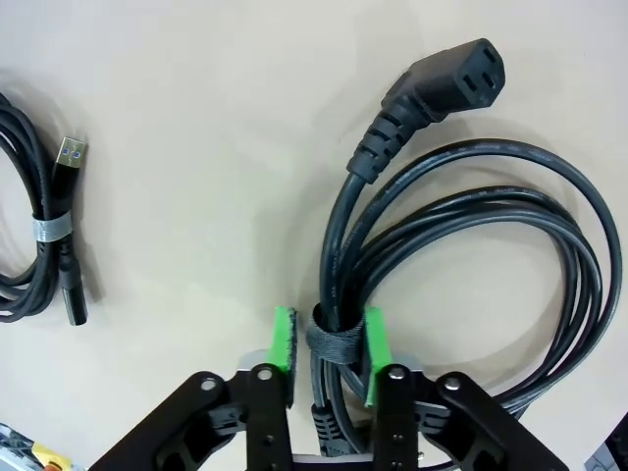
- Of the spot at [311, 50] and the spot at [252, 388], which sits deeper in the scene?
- the spot at [311, 50]
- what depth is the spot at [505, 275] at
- ~15.0 centimetres
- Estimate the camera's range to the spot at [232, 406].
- ~9.4 centimetres
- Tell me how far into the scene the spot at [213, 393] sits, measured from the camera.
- ~9.5 centimetres
